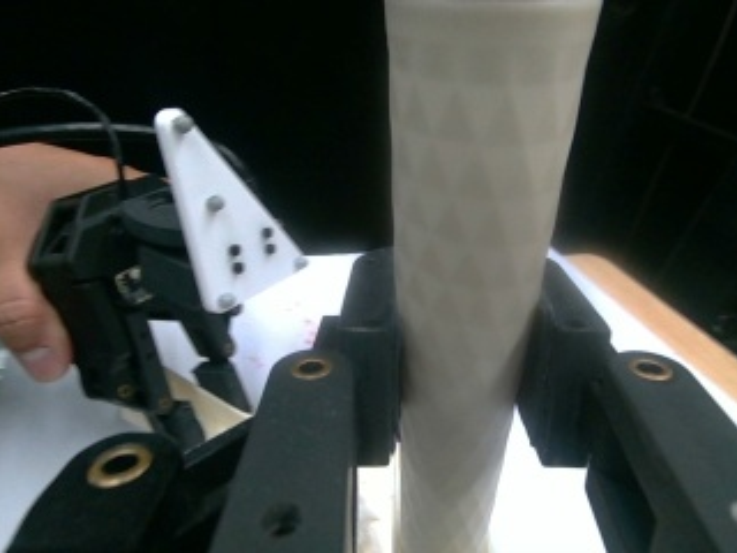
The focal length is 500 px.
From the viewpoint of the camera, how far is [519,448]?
305mm

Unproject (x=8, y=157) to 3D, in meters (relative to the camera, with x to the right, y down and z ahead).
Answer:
(-0.153, -0.051, 0.226)

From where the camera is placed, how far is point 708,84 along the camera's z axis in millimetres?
1141

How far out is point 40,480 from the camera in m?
0.250

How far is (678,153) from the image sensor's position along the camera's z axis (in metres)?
1.167

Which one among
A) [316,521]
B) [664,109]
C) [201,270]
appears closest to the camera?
[316,521]

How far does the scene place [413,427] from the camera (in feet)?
0.306

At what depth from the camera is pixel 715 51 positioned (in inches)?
43.38

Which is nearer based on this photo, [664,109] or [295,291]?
[295,291]

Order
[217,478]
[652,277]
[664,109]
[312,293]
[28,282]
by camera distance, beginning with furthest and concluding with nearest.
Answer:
[652,277], [664,109], [312,293], [28,282], [217,478]

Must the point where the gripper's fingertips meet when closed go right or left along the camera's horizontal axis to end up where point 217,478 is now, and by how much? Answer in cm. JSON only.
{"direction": "left", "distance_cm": 3.9}

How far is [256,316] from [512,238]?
32.4 cm

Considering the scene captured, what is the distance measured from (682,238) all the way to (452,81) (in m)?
1.413

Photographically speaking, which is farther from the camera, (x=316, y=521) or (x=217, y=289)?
(x=217, y=289)

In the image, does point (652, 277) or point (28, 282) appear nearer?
point (28, 282)

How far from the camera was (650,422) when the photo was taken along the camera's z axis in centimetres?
5.8

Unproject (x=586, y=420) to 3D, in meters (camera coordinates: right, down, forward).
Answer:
(0.034, 0.023, 0.076)

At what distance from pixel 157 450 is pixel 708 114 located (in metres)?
1.447

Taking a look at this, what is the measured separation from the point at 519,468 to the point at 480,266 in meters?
0.260

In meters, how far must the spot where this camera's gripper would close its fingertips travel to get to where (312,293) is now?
0.305

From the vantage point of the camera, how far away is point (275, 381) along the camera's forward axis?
0.070 metres

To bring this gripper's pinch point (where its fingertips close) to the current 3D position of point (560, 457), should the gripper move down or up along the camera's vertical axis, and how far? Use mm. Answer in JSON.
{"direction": "down", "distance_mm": 23}

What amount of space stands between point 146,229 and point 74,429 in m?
0.151

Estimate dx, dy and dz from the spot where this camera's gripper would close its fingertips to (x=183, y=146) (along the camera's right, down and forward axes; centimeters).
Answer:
(-7.7, -4.8, 5.4)

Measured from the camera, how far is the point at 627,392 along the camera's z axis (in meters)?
0.064

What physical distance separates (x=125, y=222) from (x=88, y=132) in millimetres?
51

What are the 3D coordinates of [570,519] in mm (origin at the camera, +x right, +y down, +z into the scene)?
(112, 135, 268)
